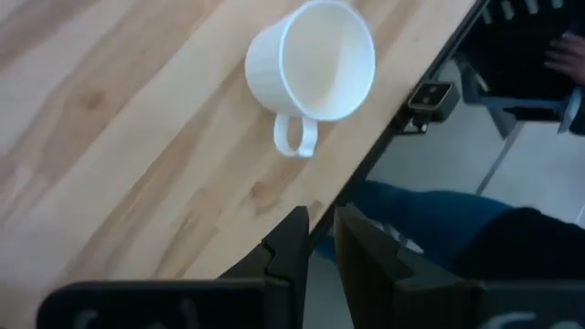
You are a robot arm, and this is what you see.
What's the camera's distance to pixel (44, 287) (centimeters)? 23.8
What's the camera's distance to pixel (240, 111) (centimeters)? 29.0
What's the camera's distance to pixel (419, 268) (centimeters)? 6.2
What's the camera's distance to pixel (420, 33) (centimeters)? 37.9
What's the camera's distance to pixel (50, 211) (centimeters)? 22.9
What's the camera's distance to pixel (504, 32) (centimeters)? 67.9
